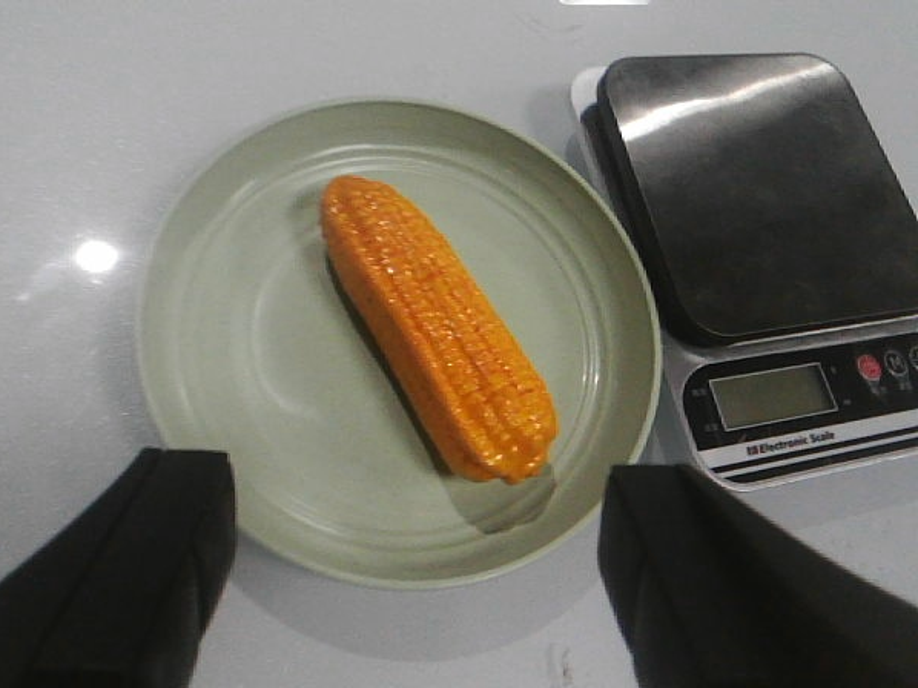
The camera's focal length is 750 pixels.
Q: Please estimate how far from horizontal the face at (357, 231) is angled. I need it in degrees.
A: 24
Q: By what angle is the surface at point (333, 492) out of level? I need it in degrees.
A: 15
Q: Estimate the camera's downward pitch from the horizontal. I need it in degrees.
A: 63
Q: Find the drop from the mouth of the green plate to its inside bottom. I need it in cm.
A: 2.3
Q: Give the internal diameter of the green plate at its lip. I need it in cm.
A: 18.9
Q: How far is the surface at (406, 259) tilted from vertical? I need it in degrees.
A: 85
